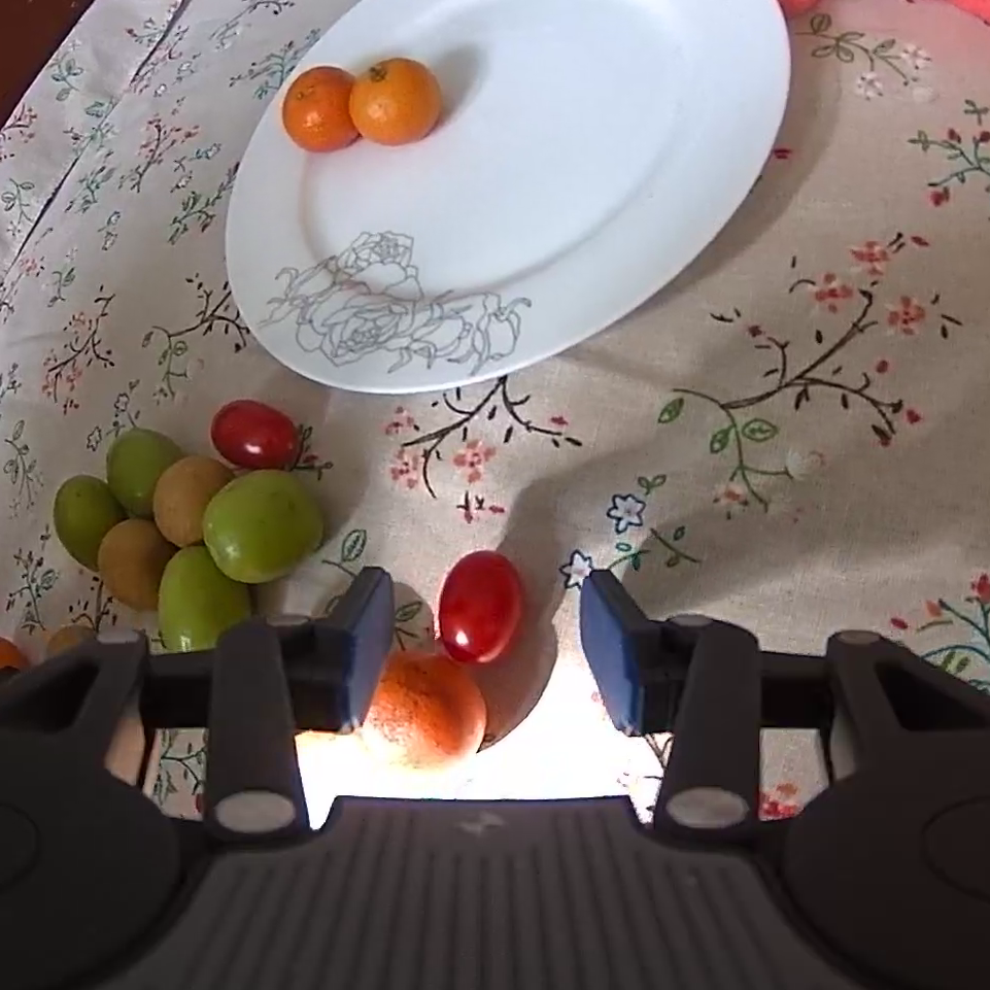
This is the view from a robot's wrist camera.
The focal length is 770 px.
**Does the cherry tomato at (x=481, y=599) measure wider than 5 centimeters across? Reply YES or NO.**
NO.

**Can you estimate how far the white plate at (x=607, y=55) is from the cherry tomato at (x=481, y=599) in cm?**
Roughly 17.4 centimeters.

